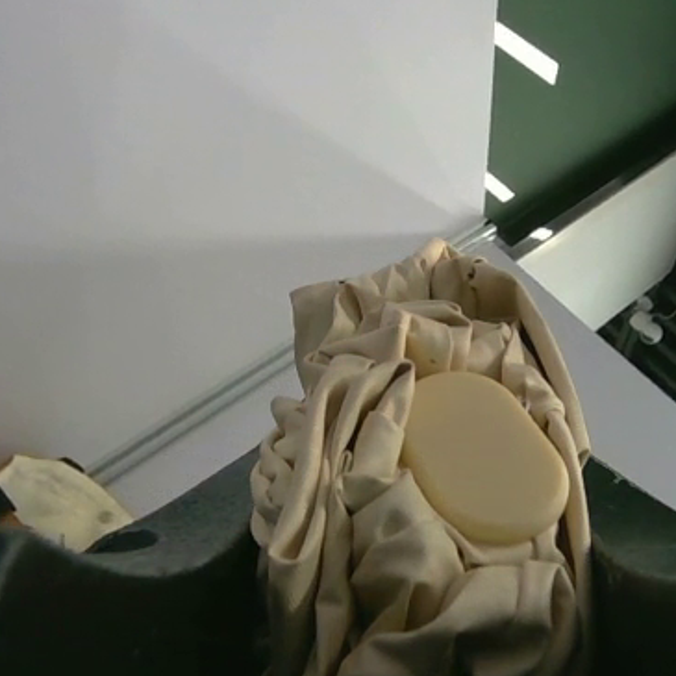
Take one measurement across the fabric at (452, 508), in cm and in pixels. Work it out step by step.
Actual span ≈ 4.1 cm
Edges: (253, 489), (588, 522)
Apparent span = √((588 − 253)² + (522 − 489)²) = 337 px
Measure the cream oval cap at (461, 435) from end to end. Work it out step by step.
Actual span ≈ 2.4 cm
Edges: (418, 380), (537, 532)
Apparent span = √((537 − 418)² + (532 − 380)²) = 193 px
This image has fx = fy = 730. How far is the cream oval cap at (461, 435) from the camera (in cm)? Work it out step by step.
Depth = focal length × actual span ÷ apparent span = 730 × 2.4 ÷ 193 = 9.1 cm
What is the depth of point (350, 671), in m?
0.072
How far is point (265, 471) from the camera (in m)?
0.095
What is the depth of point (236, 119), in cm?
72.6
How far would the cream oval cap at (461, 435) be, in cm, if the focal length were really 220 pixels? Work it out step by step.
Depth = focal length × actual span ÷ apparent span = 220 × 2.4 ÷ 193 = 2.7 cm
